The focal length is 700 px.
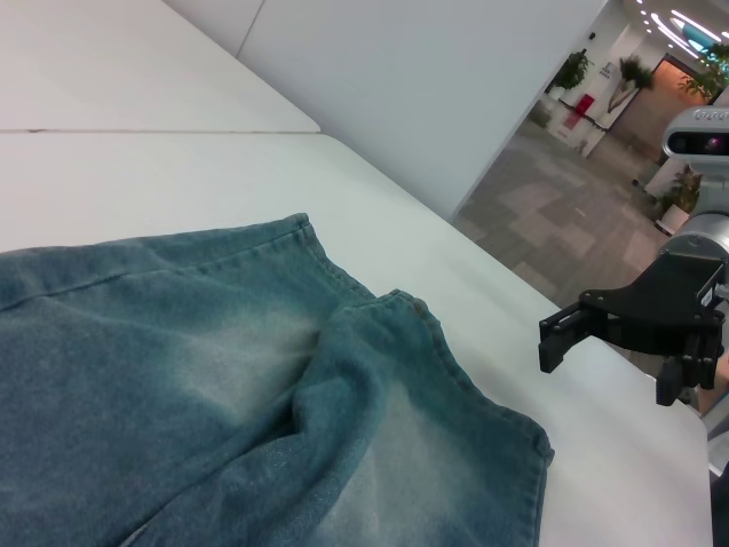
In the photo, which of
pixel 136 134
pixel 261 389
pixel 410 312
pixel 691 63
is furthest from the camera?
pixel 691 63

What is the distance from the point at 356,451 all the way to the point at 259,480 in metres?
0.055

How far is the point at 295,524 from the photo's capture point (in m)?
0.298

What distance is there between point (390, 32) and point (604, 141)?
5.798m

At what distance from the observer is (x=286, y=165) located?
743 mm

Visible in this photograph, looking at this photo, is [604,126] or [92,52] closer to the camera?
[92,52]

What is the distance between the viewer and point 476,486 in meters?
0.442

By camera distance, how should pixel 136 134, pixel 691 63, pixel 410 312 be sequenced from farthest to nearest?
1. pixel 691 63
2. pixel 136 134
3. pixel 410 312

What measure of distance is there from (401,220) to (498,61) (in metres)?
0.237

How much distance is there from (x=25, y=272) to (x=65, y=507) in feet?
0.458

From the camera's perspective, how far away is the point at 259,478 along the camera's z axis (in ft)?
1.013

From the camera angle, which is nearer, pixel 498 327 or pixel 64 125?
pixel 64 125

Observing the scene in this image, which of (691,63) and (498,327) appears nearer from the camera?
(498,327)

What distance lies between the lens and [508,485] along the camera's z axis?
46.0 cm

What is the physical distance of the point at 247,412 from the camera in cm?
38.0

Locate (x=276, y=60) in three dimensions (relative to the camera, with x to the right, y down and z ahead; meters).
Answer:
(-0.122, -0.296, 0.972)

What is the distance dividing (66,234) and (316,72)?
1.919 feet

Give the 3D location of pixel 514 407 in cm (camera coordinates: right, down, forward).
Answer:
(12.1, 10.9, 56.5)

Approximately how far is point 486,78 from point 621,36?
18.531 ft

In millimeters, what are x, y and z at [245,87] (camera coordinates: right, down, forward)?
(-151, -237, 891)

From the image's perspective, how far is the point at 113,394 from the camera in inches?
13.43

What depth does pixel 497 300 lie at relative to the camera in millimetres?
747

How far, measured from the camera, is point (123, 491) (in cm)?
29.7
